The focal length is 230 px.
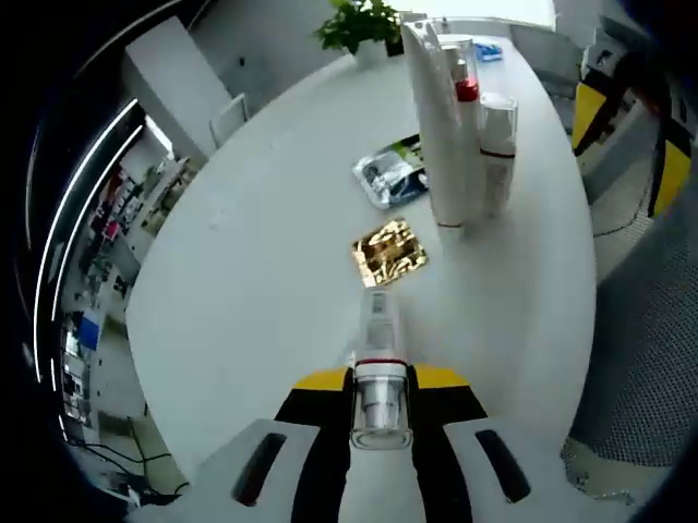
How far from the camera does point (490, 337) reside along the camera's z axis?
0.159 meters

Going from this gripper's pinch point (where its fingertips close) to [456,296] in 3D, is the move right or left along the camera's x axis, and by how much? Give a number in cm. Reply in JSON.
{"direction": "right", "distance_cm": 7.3}

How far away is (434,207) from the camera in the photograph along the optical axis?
167 millimetres

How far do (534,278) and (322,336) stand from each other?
0.652 feet

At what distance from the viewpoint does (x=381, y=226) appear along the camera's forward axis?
24.2 cm

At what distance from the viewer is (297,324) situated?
0.718 feet

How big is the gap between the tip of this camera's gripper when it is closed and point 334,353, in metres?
0.079

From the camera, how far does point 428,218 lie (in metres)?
0.228

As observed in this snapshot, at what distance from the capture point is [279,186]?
35.4cm

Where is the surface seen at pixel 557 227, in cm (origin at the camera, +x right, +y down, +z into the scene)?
(18.7, -4.1, 17.4)

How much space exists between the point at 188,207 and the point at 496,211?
79.3 centimetres

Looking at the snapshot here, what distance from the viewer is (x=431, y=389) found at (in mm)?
77

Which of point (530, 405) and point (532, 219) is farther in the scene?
point (532, 219)

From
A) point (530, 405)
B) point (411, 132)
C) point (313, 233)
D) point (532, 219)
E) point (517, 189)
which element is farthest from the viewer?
point (411, 132)

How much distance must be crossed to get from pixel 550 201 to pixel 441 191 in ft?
0.510

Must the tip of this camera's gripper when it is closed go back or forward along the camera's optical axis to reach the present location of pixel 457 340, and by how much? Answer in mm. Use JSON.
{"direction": "forward", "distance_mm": 42}

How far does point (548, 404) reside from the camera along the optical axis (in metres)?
0.115

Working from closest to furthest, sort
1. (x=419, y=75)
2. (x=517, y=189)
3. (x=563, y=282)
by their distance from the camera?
(x=419, y=75)
(x=563, y=282)
(x=517, y=189)

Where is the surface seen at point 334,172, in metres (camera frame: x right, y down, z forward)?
(-0.056, -0.141, 0.319)

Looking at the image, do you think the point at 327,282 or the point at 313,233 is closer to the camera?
the point at 327,282

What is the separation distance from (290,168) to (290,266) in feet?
0.721

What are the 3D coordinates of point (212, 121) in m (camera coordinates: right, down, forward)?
(-0.710, -0.652, 0.684)

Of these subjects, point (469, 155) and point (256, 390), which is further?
point (256, 390)

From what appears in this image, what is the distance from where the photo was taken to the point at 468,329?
0.549ft

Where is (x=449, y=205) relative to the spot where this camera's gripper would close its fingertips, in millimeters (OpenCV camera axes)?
(58, -95, 30)

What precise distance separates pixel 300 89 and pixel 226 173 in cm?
62.0

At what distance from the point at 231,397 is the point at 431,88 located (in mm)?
322
